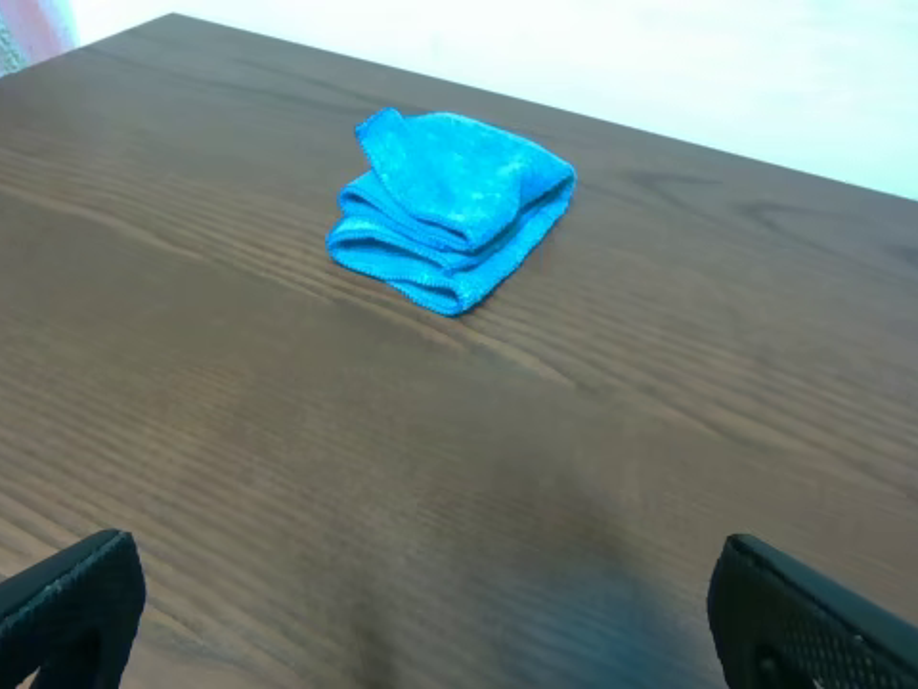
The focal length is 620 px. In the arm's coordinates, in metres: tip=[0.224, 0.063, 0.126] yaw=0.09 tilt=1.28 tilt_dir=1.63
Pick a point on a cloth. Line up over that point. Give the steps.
Cloth: pixel (458, 201)
Spot straight below the gripper: below the image
Offset right in the image ≈ 0.034 m
Offset up in the image ≈ 0.284 m
Image right, in the arm's axes = (cos(yaw), sin(yaw)) = (cos(0.09), sin(0.09)) = (0.996, 0.090)
Image up, in the arm's axes = (-sin(yaw), cos(yaw)) = (-0.090, 0.996)
Move = offset right · image right + offset up · image up = 0.034 · (0.996, 0.090) + 0.284 · (-0.090, 0.996) = (0.008, 0.286) m
New position = tip + move = (0.224, 0.063) + (0.008, 0.286) = (0.232, 0.349) m
Length of the move = √(0.008² + 0.286²) = 0.286 m
Lined up to begin with (within 0.02 m)? 0.286 ≥ 0.02, so no
